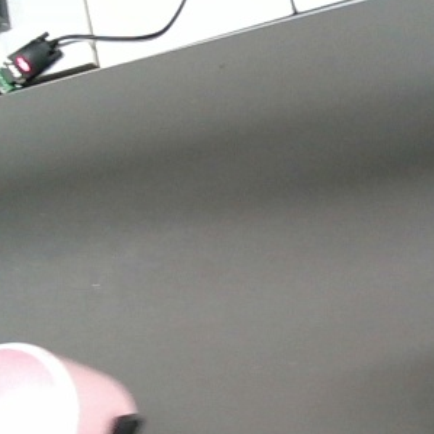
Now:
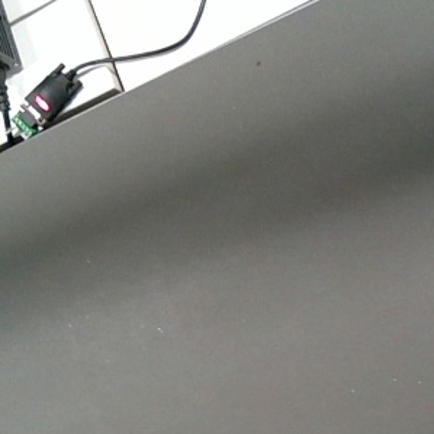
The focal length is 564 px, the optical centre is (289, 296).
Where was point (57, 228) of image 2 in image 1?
[19, 179]
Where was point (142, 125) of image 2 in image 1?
[110, 101]
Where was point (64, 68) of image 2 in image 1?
[48, 37]
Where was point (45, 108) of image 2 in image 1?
[25, 69]
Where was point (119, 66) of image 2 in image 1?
[99, 44]
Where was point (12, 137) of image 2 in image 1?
out of view
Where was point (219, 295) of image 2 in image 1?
[153, 264]
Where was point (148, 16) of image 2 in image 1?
[132, 5]
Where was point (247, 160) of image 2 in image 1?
[197, 149]
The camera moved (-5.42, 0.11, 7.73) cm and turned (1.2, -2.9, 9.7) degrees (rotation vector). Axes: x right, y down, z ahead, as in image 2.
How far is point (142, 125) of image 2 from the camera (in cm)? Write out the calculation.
Same point in image 1: (110, 101)
Lens distortion: small
Corrected for the turn = (110, 101) rotated by (-1.2, 2.9, -9.7) degrees = (113, 147)
Shift in x = 113 - 142 = -29 px
Pixels from centre = 113 - 289 = -176 px
Depth = (focal length * move right - pixels from centre * move ahead) / shift = (564 * (-5.42) - (-176) * 7.73) / (-29) = (-3056.88 - (-1360.48)) / (-29) = -1696.4 / (-29) = 58.5 cm
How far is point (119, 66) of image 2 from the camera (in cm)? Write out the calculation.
Same point in image 1: (99, 44)
Lens distortion: small
Corrected for the turn = (99, 44) rotated by (-1.2, 2.9, -9.7) degrees = (94, 94)
Shift in y = 94 - 66 = 28 px
Pixels from centre = 94 - 296 = -202 px
Depth = (focal length * move down - pixels from centre * move ahead) / shift = (564 * 0.11 - (-202) * 7.73) / 28 = (62.04 - (-1561.46)) / 28 = 1623.5 / 28 = 58.0 cm
